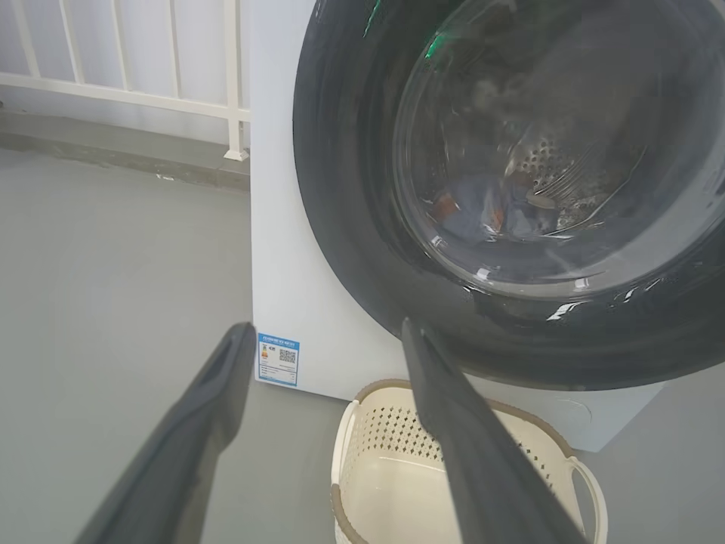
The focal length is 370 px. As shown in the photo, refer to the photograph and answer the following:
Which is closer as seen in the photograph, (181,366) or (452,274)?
(452,274)

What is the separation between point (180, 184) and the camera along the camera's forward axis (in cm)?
125.0

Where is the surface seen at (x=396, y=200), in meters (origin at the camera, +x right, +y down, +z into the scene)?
(0.040, -0.081, 0.426)

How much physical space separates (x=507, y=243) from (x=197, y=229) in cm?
88.0

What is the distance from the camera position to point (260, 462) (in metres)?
0.518

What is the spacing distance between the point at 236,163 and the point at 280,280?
89.0cm

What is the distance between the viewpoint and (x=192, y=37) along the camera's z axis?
1.068 m

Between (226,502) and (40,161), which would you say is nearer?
(226,502)

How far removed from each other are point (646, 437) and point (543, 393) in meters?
0.327

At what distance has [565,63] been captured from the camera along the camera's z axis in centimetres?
35.8

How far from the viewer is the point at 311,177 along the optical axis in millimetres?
384

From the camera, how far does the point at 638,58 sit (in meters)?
0.344

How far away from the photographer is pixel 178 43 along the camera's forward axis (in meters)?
1.081

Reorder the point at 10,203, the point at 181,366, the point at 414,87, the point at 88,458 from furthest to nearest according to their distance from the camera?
the point at 10,203 > the point at 181,366 > the point at 88,458 > the point at 414,87

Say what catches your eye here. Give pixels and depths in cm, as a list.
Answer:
- clothes (479, 216): 47.7 cm

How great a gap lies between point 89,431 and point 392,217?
1.791 feet

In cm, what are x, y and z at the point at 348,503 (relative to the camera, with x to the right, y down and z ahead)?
(-1.8, 31.8, 48.1)

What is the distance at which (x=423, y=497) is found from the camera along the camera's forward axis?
0.522 metres
